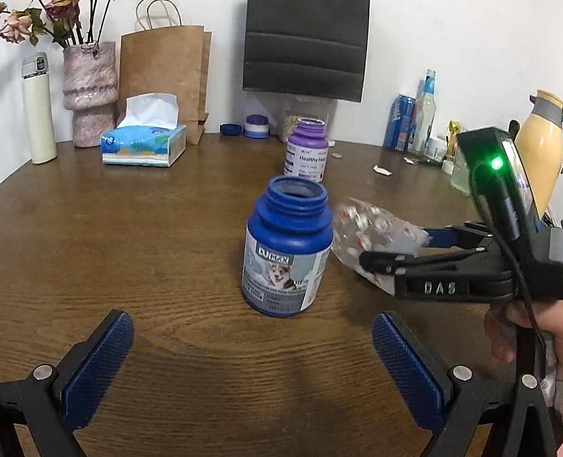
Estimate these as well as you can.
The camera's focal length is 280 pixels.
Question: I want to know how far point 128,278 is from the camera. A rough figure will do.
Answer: 22 centimeters

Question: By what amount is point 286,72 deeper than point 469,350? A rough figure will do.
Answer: 30 centimeters

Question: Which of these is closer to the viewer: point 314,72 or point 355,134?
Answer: point 314,72

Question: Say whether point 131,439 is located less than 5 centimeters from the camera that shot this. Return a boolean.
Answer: false

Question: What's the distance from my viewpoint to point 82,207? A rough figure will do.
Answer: 31 centimeters

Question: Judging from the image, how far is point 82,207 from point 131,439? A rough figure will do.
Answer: 30 centimeters

